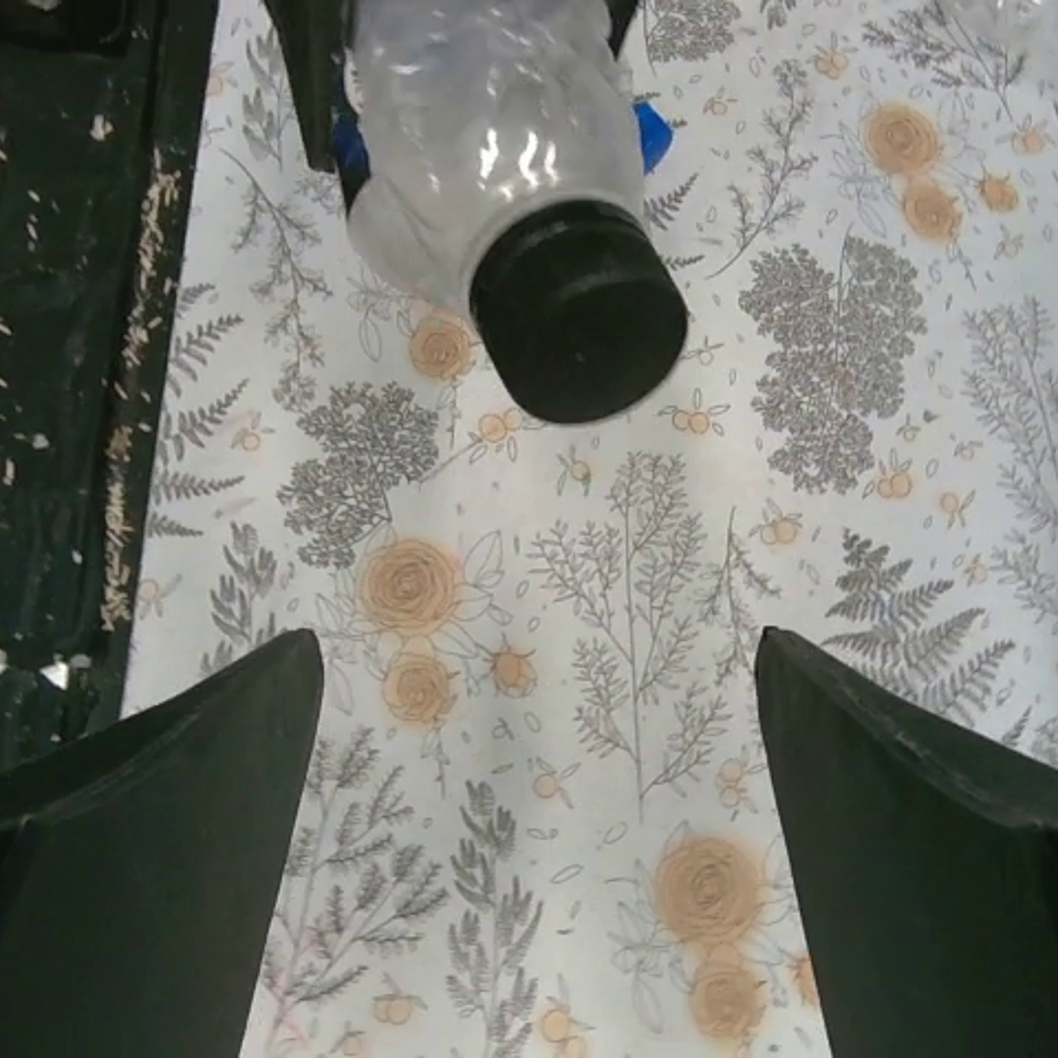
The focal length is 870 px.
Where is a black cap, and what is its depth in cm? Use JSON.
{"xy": [578, 307], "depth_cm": 12.0}
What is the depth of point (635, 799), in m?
0.349
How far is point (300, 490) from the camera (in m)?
0.361
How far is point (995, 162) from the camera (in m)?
0.429
